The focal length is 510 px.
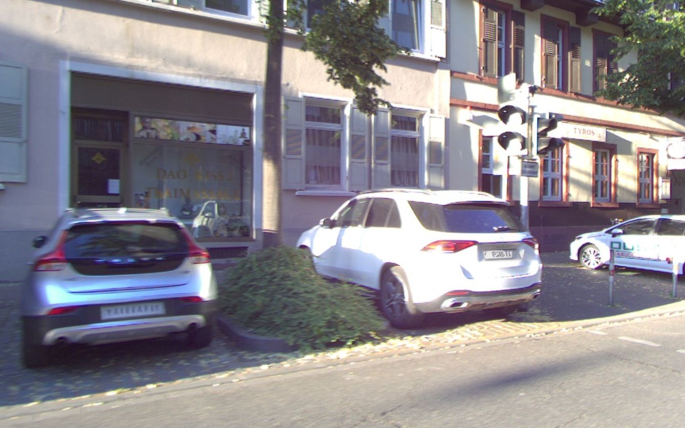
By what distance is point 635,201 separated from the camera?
63.2 feet

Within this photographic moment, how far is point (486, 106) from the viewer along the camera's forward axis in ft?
51.1

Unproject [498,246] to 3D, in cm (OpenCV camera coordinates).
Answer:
(196, 40, 626)

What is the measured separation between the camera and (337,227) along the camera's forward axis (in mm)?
8181

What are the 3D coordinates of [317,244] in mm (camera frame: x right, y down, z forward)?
(-428, 497, 8723)

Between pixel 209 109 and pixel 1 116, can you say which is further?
pixel 209 109

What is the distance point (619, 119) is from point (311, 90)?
12.8 meters

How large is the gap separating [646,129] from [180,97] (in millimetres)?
17742

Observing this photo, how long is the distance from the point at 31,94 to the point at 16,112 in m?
0.43

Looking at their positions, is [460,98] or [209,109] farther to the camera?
[460,98]

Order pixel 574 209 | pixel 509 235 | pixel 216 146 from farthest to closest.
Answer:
pixel 574 209 → pixel 216 146 → pixel 509 235

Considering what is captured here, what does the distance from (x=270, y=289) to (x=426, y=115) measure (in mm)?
9409

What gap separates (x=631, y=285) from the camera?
31.8 ft

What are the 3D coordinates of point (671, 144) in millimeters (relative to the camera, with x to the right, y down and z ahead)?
(13237, -2706, 19787)

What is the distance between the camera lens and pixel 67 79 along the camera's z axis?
34.1ft

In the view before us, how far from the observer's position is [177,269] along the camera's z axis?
5.02m

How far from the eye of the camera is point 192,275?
5.06 m

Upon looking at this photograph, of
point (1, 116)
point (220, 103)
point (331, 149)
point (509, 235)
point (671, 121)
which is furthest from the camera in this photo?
point (671, 121)

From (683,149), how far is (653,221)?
10.3 m

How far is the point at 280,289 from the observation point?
6417mm

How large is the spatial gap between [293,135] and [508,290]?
7.66 meters

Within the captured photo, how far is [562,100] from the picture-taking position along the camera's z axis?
56.7 feet
